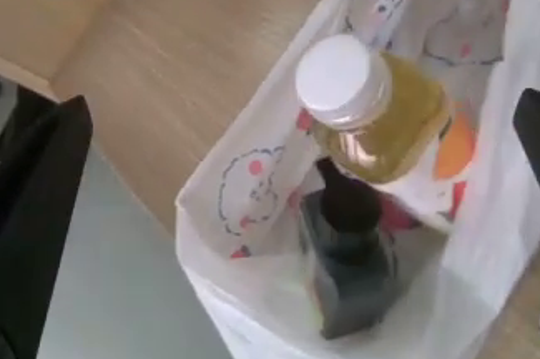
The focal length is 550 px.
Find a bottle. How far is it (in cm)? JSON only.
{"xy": [389, 132], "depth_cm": 25.8}
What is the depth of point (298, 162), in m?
0.417
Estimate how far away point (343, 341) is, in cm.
32.8
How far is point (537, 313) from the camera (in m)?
0.313
